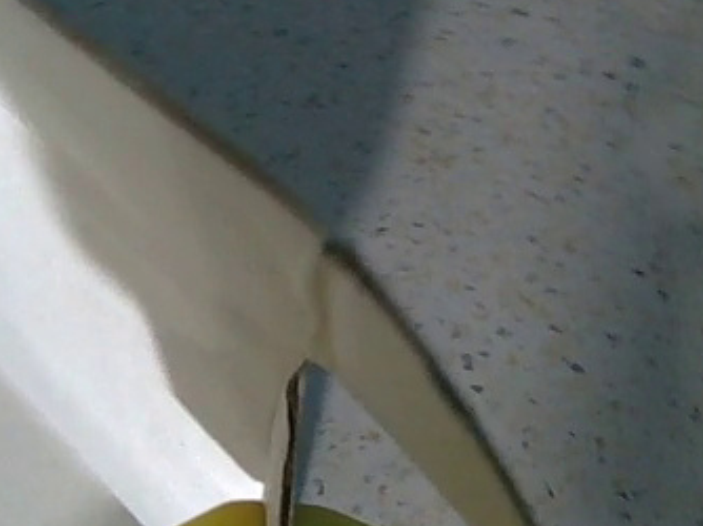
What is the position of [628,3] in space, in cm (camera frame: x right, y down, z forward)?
(8.5, -8.0, 26.2)

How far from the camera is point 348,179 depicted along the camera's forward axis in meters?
0.248

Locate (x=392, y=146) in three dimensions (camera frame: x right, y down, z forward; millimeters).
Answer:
(12, -35, 251)

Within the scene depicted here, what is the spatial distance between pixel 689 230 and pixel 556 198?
0.118 feet

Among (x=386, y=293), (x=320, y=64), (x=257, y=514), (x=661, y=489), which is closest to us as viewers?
(x=257, y=514)

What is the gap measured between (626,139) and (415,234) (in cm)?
6.7

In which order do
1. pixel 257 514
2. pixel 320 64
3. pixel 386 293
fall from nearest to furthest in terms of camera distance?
1. pixel 257 514
2. pixel 386 293
3. pixel 320 64

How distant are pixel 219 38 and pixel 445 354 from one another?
0.414ft

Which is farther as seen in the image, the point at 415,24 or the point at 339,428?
the point at 415,24

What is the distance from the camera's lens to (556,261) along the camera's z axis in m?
0.236

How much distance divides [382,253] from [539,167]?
5.3cm

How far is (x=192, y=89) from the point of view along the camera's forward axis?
262 millimetres

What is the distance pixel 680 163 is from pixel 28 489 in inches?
8.09

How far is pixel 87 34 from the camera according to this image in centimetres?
27.2

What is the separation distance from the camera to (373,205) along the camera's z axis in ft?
0.802

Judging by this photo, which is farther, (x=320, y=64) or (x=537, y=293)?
(x=320, y=64)

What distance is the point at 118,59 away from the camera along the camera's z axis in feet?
0.879

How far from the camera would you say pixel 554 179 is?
9.60 inches

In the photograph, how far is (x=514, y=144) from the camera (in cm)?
24.8

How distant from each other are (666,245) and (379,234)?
7.8cm

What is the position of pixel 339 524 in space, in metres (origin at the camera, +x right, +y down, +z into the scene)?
(-0.001, 0.027, 0.085)

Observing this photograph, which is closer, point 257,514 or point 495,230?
point 257,514

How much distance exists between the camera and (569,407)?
22.2cm
